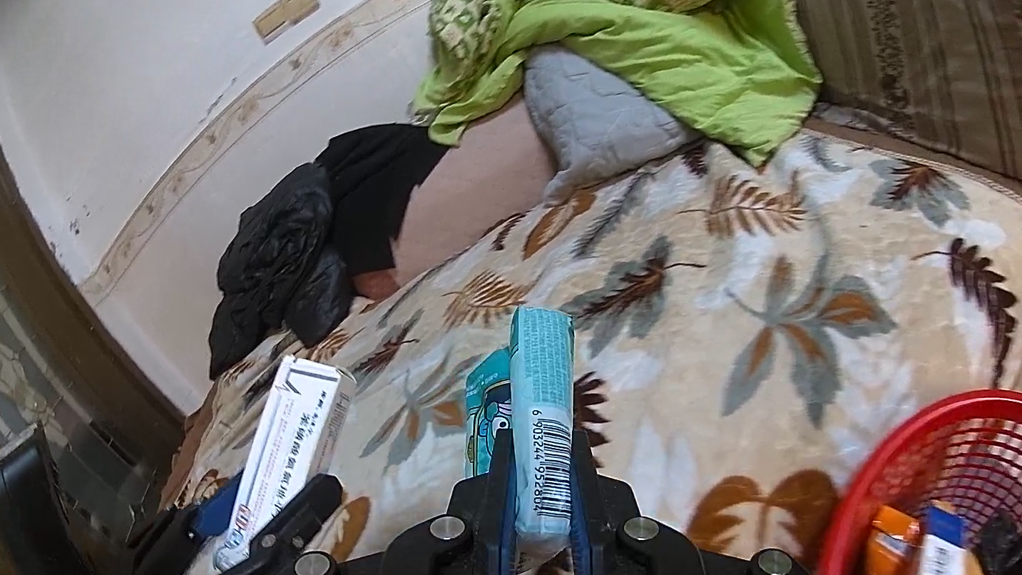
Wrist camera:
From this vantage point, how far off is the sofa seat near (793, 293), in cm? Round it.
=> 31
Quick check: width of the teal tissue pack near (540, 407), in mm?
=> 16
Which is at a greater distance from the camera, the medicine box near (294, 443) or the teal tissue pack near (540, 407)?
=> medicine box
